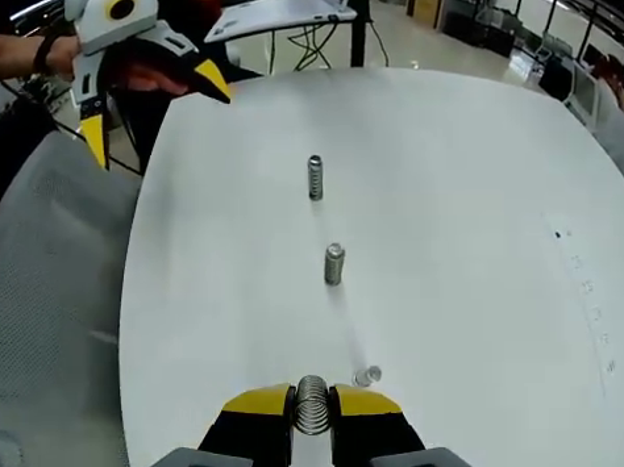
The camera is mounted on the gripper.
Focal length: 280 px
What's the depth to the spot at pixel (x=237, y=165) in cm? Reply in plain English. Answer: By my estimate, the spot at pixel (x=237, y=165) is 36.4 cm from the camera.
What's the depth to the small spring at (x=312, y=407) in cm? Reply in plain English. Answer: By my estimate, the small spring at (x=312, y=407) is 9.9 cm from the camera.
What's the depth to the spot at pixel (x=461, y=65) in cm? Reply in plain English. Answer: By my estimate, the spot at pixel (x=461, y=65) is 213.6 cm from the camera.
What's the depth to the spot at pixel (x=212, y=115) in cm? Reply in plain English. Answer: By my estimate, the spot at pixel (x=212, y=115) is 44.7 cm from the camera.
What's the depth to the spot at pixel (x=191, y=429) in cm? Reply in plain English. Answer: By my estimate, the spot at pixel (x=191, y=429) is 18.5 cm from the camera.
